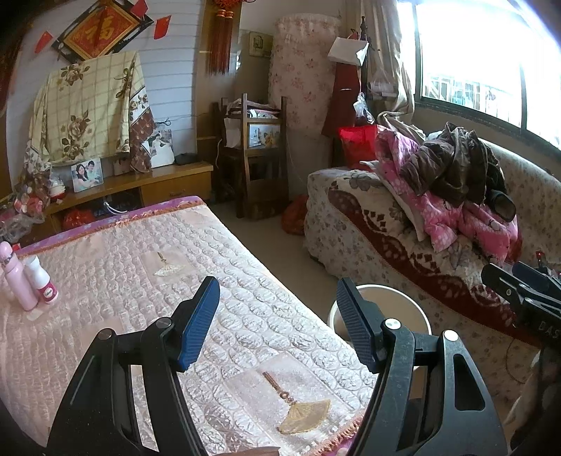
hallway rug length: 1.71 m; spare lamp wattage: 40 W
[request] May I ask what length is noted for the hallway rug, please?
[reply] 1.71 m
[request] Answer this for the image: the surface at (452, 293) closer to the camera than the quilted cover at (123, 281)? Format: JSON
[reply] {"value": false}
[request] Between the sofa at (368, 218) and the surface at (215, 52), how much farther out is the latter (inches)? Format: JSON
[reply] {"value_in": 20.2}
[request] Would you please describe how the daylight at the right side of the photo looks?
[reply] Very bright, nearly washed out
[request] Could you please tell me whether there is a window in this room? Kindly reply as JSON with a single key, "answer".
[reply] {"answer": "yes"}
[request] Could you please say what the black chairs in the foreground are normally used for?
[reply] Sitting on
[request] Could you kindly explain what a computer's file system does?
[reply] It organises how files are stored on a drive and found again later.
